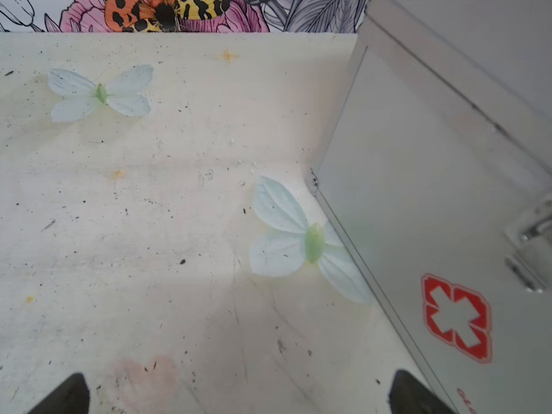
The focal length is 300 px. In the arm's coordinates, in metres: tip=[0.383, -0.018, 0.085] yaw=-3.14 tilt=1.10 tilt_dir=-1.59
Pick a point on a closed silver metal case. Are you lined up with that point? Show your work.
Closed silver metal case: at (515, 211)
Spot straight below the gripper: (231, 411)
Error right in the picture ≈ 0.097 m
Error up in the picture ≈ 0.050 m
Picture right, in the arm's axes = (cos(yaw), sin(yaw)) = (cos(-3.14), sin(-3.14)) = (-1.000, -0.002)
Picture up, in the arm's axes = (-sin(yaw), cos(yaw)) = (0.002, -1.000)
Move = error right × picture right + error up × picture up = 0.097 × (-1.000, -0.002) + 0.050 × (0.002, -1.000) = (-0.097, -0.050) m
Target = tip + move = (0.383, -0.018) + (-0.097, -0.050) = (0.286, -0.068) m
Distance to move = √((-0.097)² + (-0.050)²) = 0.109 m
Lined up (within 0.02 m)? 0.109 ≥ 0.02, so no
